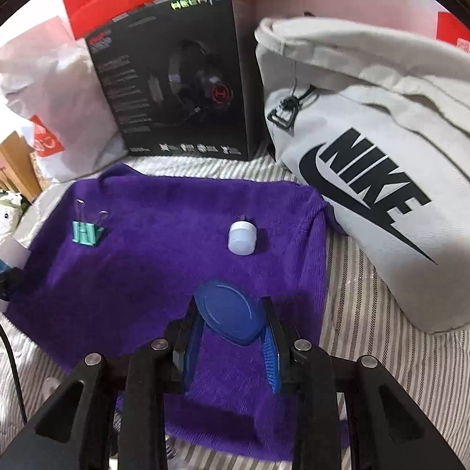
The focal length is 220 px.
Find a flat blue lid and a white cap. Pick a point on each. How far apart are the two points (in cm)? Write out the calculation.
Flat blue lid: pixel (227, 315), depth ≈ 9.3 cm
White cap: pixel (242, 239), depth ≈ 18.2 cm
Difference across the image ≈ 3.7 cm
Depth difference = 18.2 − 9.3 = 8.9 cm
Straight-line distance = √(difference across the image² + depth difference²) = √(3.7² + 8.9²) = 9.6 cm
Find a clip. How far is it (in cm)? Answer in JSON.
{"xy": [86, 231], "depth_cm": 22.1}
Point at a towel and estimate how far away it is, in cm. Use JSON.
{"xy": [155, 271], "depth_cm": 19.7}
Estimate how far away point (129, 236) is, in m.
0.225
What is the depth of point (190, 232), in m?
0.216
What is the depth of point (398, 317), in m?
0.148
